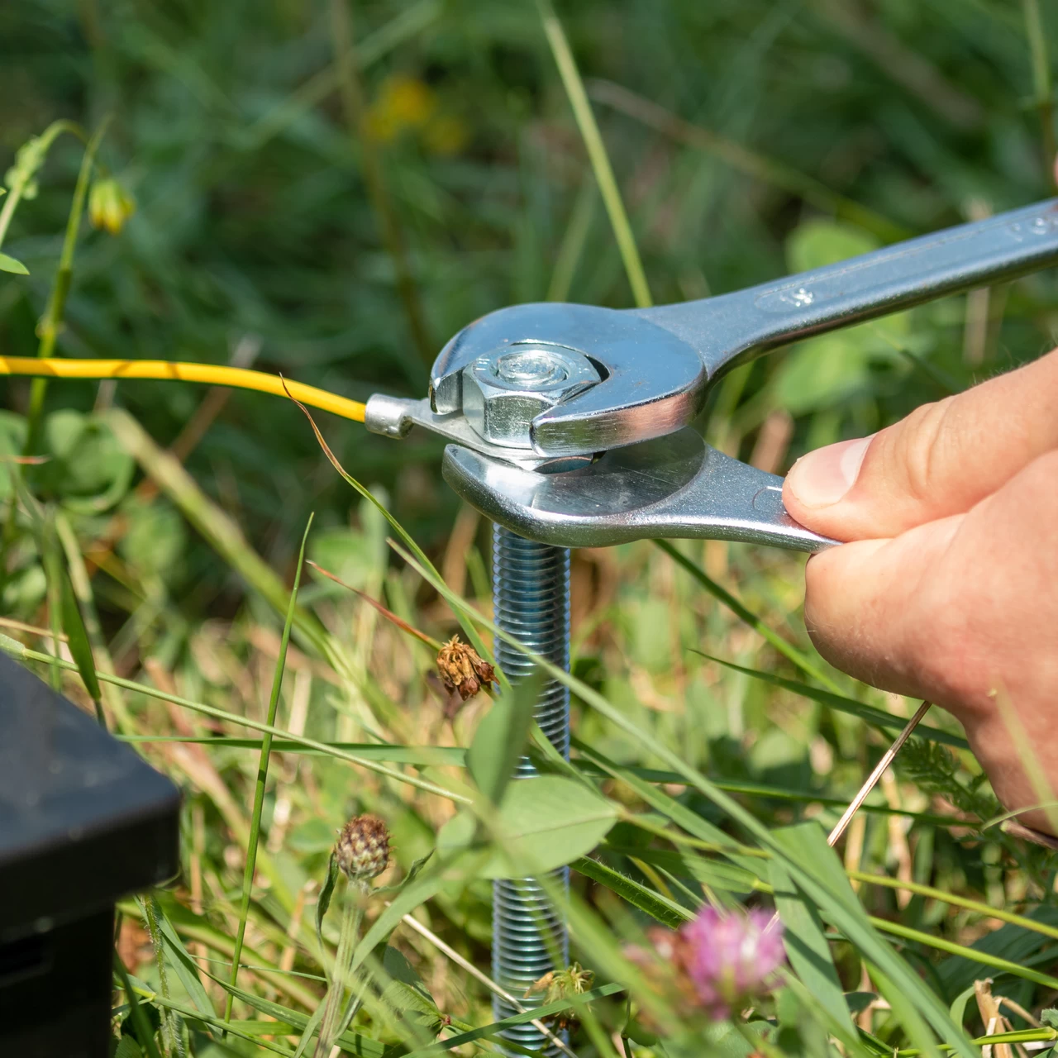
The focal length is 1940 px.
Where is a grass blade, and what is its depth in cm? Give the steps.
Position in the image: (263, 777)
Edges: (225, 1018), (309, 518)
Apparent size = √((309 - 225)² + (1018 - 518)²) = 507 px
Real size ≈ 8.2 cm
Distance = focal length · real size / apparent size = 1940 · 8.2 / 507 = 31.4 cm
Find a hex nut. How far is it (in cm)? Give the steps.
Position in the image: (521, 388)
Edges: (464, 416), (586, 357)
Apparent size = √((586 - 464)² + (416 - 357)²) = 136 px
Real size ≈ 2.1 cm
Distance = focal length · real size / apparent size = 1940 · 2.1 / 136 = 30.0 cm
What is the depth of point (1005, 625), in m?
0.262
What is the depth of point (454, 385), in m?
0.303
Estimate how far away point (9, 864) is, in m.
0.232
